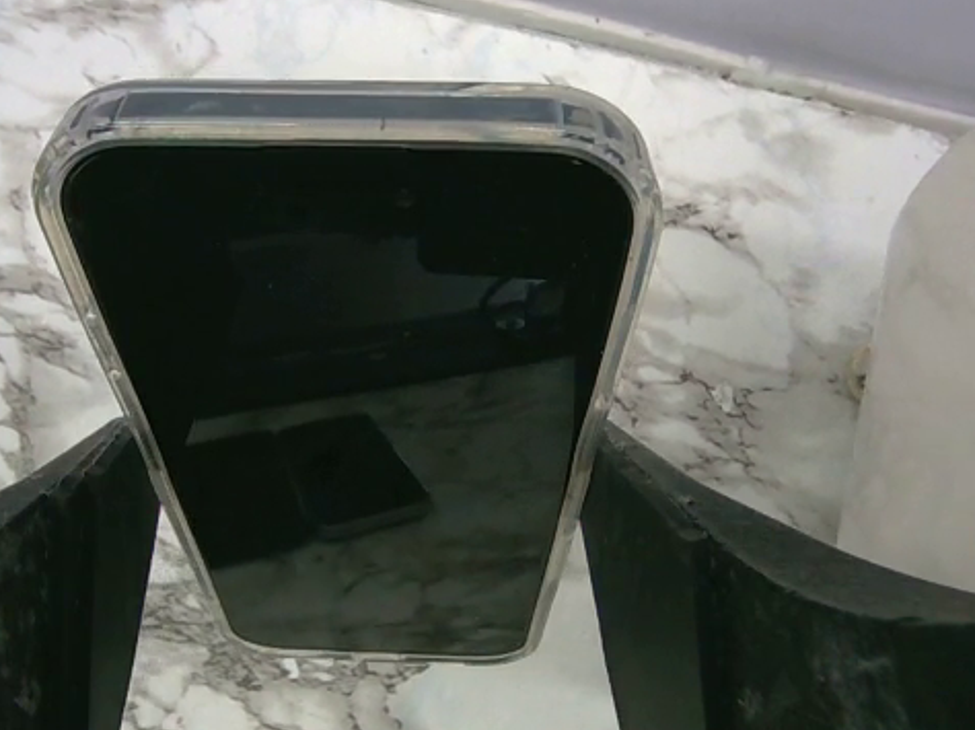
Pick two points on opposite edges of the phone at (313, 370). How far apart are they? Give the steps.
Physical size ≈ 7.4 cm
Opposite edges: (106, 369), (616, 373)
Size in the image = √((616 − 106)² + (373 − 369)²) = 510 px
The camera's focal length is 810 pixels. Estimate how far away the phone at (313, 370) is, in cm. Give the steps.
Depth = focal length × physical size / size in the image = 810 × 7.4 / 510 = 11.8 cm
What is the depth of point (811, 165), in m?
0.355
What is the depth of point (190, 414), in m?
0.126
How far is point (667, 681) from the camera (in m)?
0.096
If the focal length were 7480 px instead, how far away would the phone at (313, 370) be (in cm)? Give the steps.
Depth = focal length × physical size / size in the image = 7480 × 7.4 / 510 = 108.5 cm
